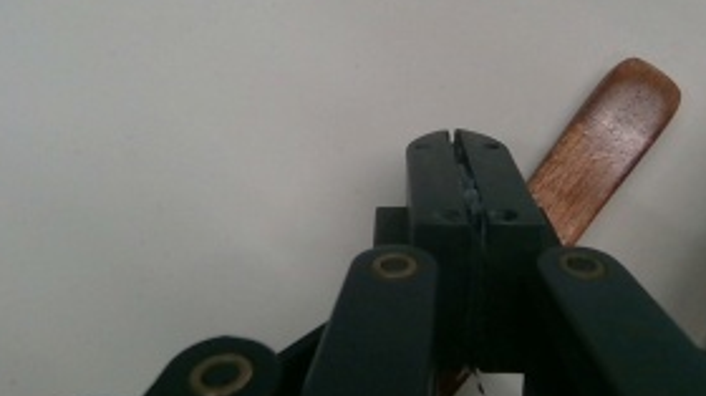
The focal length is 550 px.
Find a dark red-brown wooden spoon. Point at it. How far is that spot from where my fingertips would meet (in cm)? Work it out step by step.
Where the fingertips would meet: pixel (448, 177), depth ≈ 11.2 cm
Dark red-brown wooden spoon: pixel (606, 147), depth ≈ 11.3 cm
Ahead = object depth - fingertip depth = 11.3 - 11.2 = 0.1 cm
Right of the fingertips ≈ 3.3 cm
Down from the fingertips ≈ -0.6 cm
Total distance = √(ahead² + right² + down²) = √(0.1² + 3.3² + (-0.6)²) = 3.4 cm
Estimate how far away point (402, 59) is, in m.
0.13
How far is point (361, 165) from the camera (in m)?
0.12
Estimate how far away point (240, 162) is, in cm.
12.3
